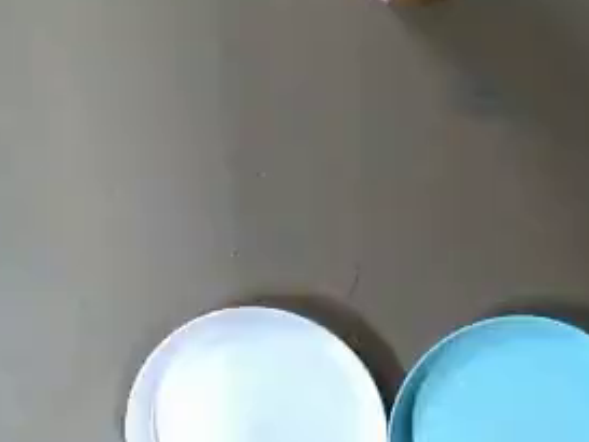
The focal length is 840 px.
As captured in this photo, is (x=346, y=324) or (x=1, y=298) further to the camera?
(x=1, y=298)

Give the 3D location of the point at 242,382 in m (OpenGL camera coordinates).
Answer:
(-0.036, -0.115, -0.599)

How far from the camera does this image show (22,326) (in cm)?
63.4

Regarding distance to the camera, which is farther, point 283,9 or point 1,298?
point 1,298

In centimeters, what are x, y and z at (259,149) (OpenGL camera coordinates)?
(-2.1, 4.7, -59.6)

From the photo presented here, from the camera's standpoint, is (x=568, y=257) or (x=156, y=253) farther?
(x=156, y=253)

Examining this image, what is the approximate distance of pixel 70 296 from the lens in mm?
627

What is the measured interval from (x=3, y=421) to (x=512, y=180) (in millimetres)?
406

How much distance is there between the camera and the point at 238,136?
599 mm

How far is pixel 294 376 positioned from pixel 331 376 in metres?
0.026

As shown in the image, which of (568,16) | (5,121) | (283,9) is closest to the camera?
(568,16)

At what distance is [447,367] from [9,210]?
1.068 ft

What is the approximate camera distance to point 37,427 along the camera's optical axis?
63.6cm

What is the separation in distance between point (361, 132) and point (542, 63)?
0.429 feet

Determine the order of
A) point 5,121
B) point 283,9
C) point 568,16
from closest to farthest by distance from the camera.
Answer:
point 568,16 → point 283,9 → point 5,121

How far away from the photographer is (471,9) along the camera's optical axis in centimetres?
56.5

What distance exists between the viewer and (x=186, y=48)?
0.603 meters

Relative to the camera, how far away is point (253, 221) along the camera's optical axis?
1.965 feet

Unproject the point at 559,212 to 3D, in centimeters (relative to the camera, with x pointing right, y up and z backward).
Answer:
(18.1, 0.7, -55.7)

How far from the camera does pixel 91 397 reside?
2.057 ft

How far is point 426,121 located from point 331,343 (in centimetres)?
16.5

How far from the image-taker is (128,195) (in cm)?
61.5

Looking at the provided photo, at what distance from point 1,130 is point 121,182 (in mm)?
90
